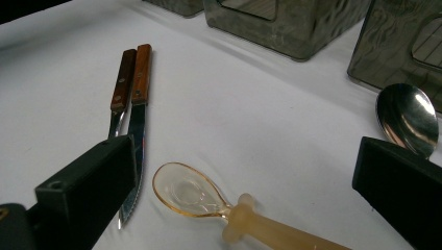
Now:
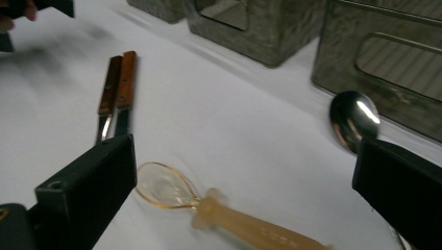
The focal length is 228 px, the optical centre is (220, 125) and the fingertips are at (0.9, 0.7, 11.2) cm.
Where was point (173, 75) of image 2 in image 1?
[192, 69]
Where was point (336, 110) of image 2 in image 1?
[390, 106]
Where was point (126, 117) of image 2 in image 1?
[143, 112]
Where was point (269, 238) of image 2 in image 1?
out of view
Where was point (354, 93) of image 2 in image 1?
[407, 86]
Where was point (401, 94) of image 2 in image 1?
out of view
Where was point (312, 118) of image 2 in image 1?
[354, 116]
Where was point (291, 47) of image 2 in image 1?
[322, 39]
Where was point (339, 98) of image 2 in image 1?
[391, 92]
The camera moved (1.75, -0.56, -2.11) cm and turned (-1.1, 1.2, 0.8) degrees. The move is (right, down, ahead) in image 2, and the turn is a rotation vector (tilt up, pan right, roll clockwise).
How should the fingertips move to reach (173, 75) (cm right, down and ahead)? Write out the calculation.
Match in image 1: (192, 69)
Lens distortion: small
Corrected for the turn = (192, 69) rotated by (1.1, -1.2, -0.8) degrees = (186, 65)
Parallax in x = 186 − 173 = 13 px
Pixels from centre = 186 − 220 = -34 px
Depth = (focal length × move right − pixels from centre × move ahead) ÷ parallax = (228 × 1.75 − (-34) × (-2.11)) ÷ 13 = (399 − 71.74) ÷ 13 = 327.26 ÷ 13 = 25.2 cm
Right of the camera = (x − centre x) × depth ÷ focal length = (173 − 220) × 25.2 ÷ 228 = -5.2 cm
Down from the camera = (y − centre y) × depth ÷ focal length = (75 − 125) × 25.2 ÷ 228 = -5.5 cm
From the fingertips = (right, down, depth) − fingertips = (-5.2, -5.5, 25.2) − (0.9, 0.7, 11.2) = (-6.1, -6.2, 14.0) cm
Would closing now pinch that exact spot? no
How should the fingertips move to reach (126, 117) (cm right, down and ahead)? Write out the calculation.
Match in image 1: (143, 112)
Lens distortion: small
Corrected for the turn = (143, 112) rotated by (1.1, -1.2, -0.8) degrees = (137, 109)
Parallax in x = 137 − 126 = 11 px
Pixels from centre = 137 − 220 = -83 px
Depth = (focal length × move right − pixels from centre × move ahead) ÷ parallax = (228 × 1.75 − (-83) × (-2.11)) ÷ 11 = (399 − 175.13) ÷ 11 = 223.87 ÷ 11 = 20.4 cm
Right of the camera = (x − centre x) × depth ÷ focal length = (126 − 220) × 20.4 ÷ 228 = -8.4 cm
Down from the camera = (y − centre y) × depth ÷ focal length = (117 − 125) × 20.4 ÷ 228 = -0.7 cm
From the fingertips = (right, down, depth) − fingertips = (-8.4, -0.7, 20.4) − (0.9, 0.7, 11.2) = (-9.3, -1.4, 9.2) cm
Would closing now pinch that exact spot? no
